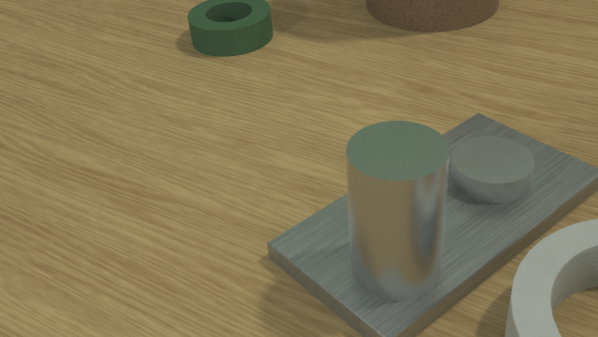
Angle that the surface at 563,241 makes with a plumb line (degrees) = 90
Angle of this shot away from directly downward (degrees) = 53
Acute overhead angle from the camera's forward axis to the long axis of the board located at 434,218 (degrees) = 53
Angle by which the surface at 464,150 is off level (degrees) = 0
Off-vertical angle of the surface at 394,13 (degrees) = 4
